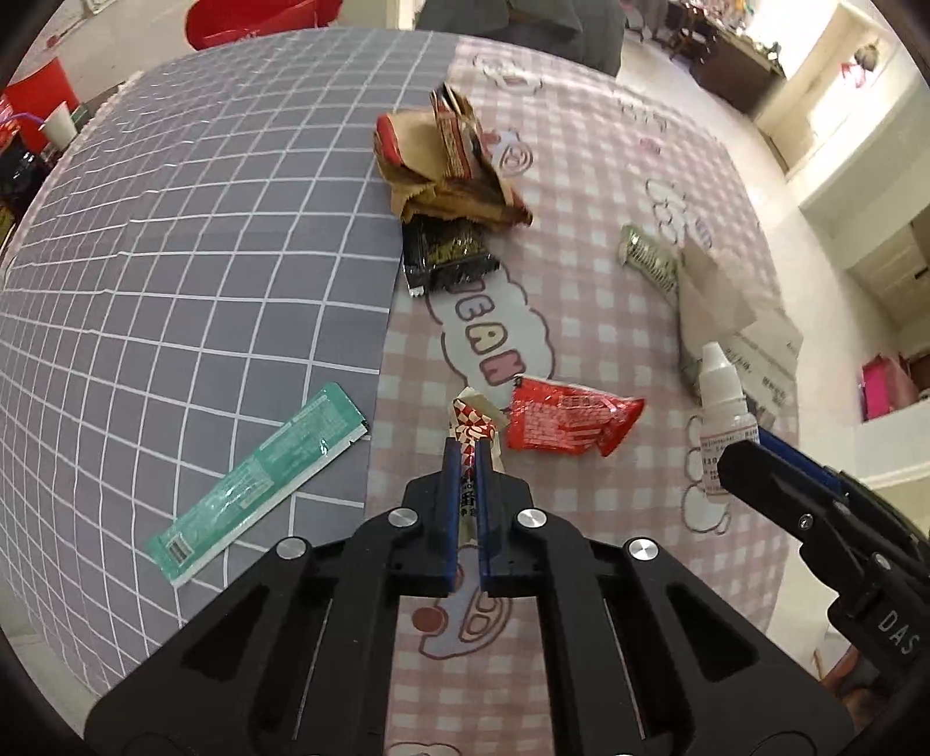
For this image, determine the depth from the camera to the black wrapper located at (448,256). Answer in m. 0.190 meters
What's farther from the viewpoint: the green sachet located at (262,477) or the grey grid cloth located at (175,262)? the grey grid cloth
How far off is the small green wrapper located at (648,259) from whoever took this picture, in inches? 8.6 inches
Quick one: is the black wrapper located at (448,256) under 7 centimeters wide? yes
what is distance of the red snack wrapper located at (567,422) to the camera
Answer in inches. 7.0 inches
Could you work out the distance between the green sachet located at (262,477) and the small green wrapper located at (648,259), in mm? 269 millimeters
